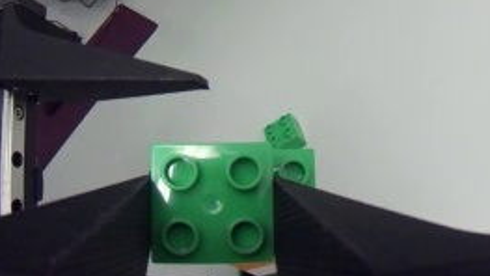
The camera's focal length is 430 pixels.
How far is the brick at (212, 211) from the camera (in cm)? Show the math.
True size ≈ 3.0 cm
Edges: (212, 144), (212, 262)
Size in pixels = 262 − 144 = 118 px
Depth = focal length × true size ÷ size in pixels = 430 × 3.0 ÷ 118 = 10.9 cm
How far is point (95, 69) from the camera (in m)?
0.141
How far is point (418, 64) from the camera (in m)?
0.360
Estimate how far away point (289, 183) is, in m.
0.098
